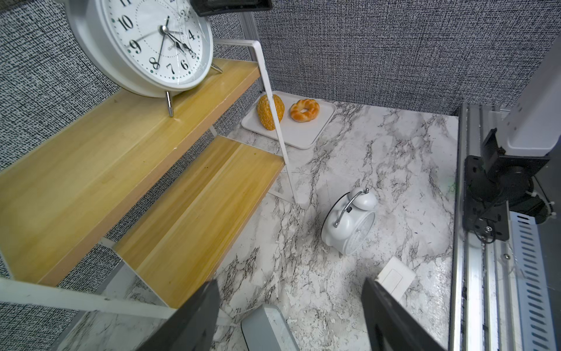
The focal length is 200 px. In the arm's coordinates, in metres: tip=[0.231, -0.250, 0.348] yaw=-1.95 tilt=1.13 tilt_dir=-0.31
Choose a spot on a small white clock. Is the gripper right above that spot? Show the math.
Small white clock: at (147, 40)
Going straight down, the gripper lands at: (317, 326)
Gap right in the picture ≈ -0.123 m
Gap up in the picture ≈ 0.191 m
Picture right, in the arm's axes = (cos(yaw), sin(yaw)) = (cos(-1.95), sin(-1.95)) = (-0.370, -0.929)
Picture up, in the arm's axes = (-sin(yaw), cos(yaw)) = (0.929, -0.370)
Move = gap right * picture right + gap up * picture up = -0.123 * (-0.370, -0.929) + 0.191 * (0.929, -0.370) = (0.223, 0.044) m
New position = tip + move = (0.231, -0.250) + (0.223, 0.044) = (0.454, -0.206) m
Length of the move = sqrt(0.223^2 + 0.044^2) = 0.227 m
Lined up (within 0.02 m)? 0.227 >= 0.02, so no
